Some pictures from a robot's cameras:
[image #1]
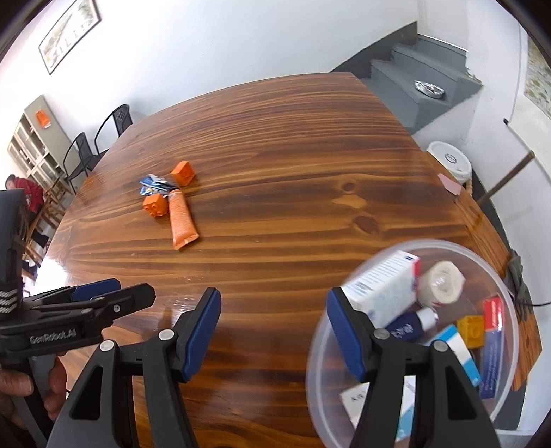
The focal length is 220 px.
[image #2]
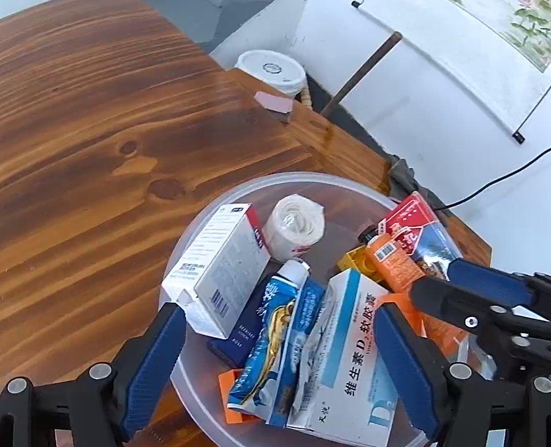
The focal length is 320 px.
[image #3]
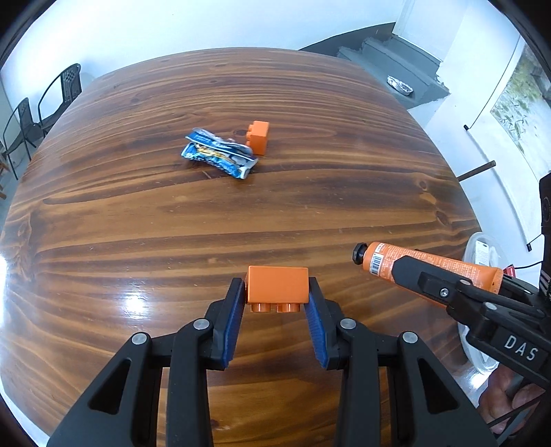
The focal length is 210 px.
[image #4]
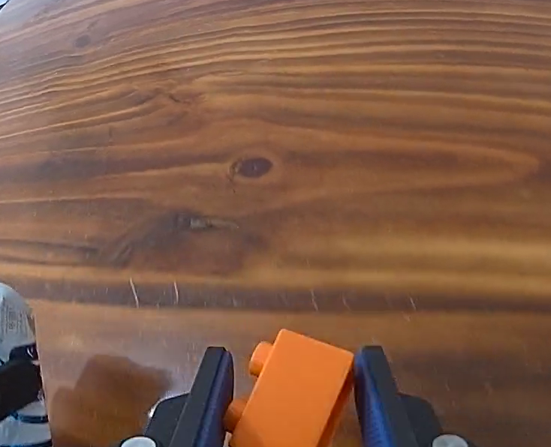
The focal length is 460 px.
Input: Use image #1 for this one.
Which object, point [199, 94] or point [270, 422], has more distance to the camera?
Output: point [199, 94]
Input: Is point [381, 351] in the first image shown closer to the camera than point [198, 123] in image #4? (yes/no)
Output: yes
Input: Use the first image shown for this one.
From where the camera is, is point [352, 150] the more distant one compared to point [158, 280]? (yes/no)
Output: yes
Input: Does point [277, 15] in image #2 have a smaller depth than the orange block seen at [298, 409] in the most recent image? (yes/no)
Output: no
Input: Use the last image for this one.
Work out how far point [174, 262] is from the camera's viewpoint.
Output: roughly 22.1 centimetres
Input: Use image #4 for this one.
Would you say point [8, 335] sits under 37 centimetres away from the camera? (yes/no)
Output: yes
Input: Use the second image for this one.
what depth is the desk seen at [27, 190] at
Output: roughly 21.3 centimetres
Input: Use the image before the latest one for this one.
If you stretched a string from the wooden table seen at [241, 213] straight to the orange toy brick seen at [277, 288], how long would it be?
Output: roughly 12.4 centimetres
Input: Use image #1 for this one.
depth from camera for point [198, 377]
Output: roughly 16.4 centimetres
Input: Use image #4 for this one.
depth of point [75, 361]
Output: roughly 20.4 centimetres
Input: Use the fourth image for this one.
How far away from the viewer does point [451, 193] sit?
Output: roughly 20.1 centimetres
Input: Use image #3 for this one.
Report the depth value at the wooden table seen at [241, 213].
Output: roughly 21.2 centimetres
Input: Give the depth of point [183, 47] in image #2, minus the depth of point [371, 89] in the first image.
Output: -93.9 centimetres
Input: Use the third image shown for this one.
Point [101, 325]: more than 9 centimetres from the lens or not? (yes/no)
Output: yes
